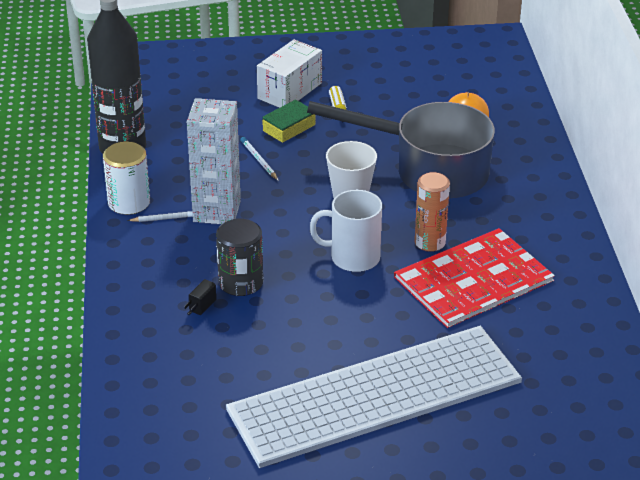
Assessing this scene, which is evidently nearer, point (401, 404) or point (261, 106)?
point (401, 404)

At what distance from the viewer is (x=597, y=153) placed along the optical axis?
2.60 meters

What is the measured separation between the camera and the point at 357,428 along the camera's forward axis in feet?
7.15

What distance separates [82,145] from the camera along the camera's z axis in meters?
4.09

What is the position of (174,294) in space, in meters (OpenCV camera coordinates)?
(-0.239, 0.089, 2.433)

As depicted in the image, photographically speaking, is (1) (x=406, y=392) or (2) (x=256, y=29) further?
(2) (x=256, y=29)

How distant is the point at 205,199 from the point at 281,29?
2.11 metres

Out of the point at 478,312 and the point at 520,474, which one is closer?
the point at 520,474

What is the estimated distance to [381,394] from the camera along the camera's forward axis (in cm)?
223.0

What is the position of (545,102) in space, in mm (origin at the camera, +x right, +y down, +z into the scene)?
(438, -267, 2882)

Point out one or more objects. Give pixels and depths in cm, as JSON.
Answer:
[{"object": "box", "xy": [214, 160], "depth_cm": 249.5}, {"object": "cup", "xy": [350, 166], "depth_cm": 264.7}]

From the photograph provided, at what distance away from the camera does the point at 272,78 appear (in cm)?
283.4

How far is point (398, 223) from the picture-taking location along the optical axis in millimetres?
2583

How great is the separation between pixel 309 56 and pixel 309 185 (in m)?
0.32

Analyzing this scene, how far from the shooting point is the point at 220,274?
7.940 ft

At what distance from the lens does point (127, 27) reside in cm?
259.8

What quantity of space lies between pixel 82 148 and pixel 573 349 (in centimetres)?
208.2

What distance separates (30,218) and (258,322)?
160.3 centimetres
